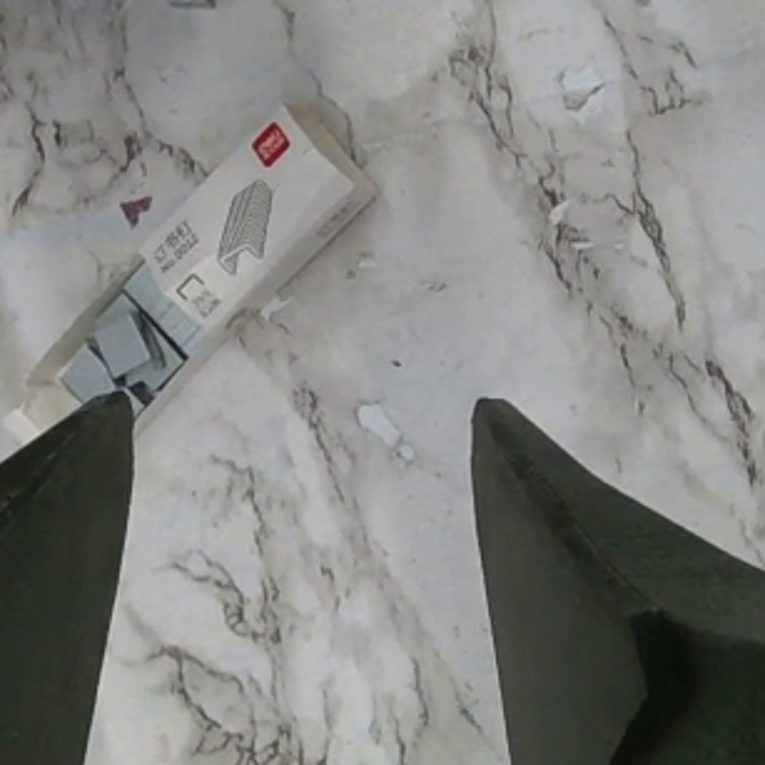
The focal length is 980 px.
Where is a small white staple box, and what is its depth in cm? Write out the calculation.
Position in the image: (290, 188)
Edge pixels: (140, 251), (224, 337)
Span in the image = √((224 - 140)² + (337 - 251)²) = 120 px
Physical span ≈ 3.0 cm
Distance from the camera = focal length × physical span / span in the image = 980 × 3.0 / 120 = 24.5 cm
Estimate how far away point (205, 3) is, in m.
0.257
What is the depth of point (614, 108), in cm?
23.4
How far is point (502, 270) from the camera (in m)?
0.242
